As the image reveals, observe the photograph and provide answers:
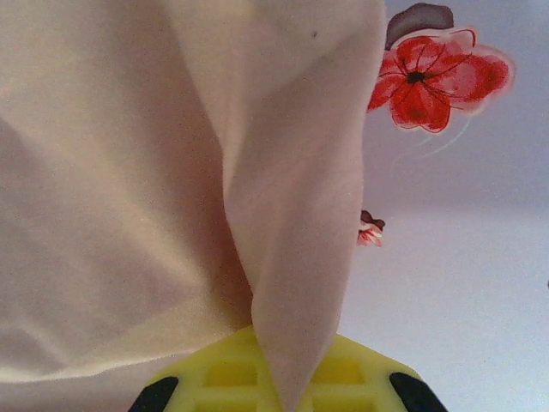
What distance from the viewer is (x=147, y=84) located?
18.3 centimetres

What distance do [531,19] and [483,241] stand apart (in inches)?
5.50

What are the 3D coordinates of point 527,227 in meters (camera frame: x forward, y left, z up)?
(0.214, -0.162, -0.013)

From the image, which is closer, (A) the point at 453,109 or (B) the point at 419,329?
(A) the point at 453,109

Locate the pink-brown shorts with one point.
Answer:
[198, 164]

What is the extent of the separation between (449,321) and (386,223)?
3.68 inches

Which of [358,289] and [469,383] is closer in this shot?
[469,383]

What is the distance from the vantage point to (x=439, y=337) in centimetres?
28.1

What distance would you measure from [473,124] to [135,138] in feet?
0.71

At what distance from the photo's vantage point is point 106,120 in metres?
0.19

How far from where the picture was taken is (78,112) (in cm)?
19.0

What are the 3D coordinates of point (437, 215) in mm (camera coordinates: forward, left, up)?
(257, -124, -7)

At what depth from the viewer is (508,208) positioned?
0.720 ft

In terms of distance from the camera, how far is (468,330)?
26.1cm

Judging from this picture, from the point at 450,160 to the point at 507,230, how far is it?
0.198 ft

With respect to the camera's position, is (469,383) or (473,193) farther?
(469,383)

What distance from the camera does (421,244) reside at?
272mm

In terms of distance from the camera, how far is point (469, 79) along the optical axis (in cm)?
21.8
